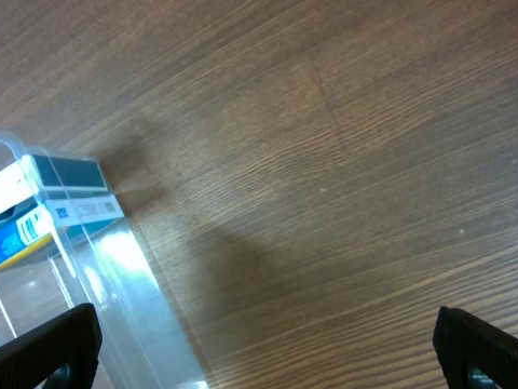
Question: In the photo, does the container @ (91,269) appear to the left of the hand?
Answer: Yes.

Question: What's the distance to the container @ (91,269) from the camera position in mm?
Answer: Maybe 309 mm.

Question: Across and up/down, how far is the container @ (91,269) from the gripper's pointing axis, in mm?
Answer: It's 166 mm left and 119 mm down in the gripper's frame.

